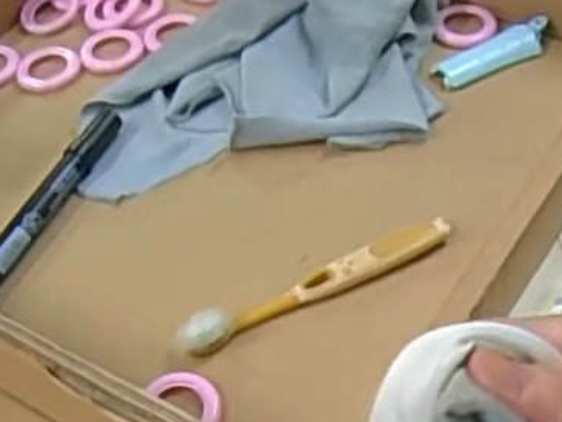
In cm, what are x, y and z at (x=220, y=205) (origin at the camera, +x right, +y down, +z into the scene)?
(-3.0, -0.2, 48.5)

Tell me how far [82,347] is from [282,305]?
9.2 cm

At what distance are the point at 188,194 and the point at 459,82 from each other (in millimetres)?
163

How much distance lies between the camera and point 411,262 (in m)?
0.443

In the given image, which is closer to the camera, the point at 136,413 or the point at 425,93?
the point at 136,413

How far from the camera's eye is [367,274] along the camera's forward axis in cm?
43.7

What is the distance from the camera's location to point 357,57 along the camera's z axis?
20.46 inches

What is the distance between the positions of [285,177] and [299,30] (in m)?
0.093

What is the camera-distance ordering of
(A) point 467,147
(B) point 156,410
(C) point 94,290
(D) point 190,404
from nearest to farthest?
(B) point 156,410
(D) point 190,404
(C) point 94,290
(A) point 467,147

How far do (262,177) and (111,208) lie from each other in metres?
0.079

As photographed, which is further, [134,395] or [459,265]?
[459,265]

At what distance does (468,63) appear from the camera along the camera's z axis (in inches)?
21.11

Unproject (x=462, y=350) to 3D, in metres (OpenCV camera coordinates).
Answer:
(0.048, 0.037, 0.247)

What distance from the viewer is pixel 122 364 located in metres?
0.424

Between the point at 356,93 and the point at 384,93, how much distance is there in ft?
0.048

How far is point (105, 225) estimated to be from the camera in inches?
18.93

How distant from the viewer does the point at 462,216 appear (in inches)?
18.20

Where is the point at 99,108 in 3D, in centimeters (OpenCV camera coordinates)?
(-9.9, -5.6, 53.2)

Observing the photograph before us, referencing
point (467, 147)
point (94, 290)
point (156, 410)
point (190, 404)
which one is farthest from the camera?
point (467, 147)

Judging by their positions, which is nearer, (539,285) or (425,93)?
(539,285)

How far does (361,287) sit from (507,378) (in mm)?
192

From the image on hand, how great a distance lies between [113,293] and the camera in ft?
1.471

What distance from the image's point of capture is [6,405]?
41.8cm
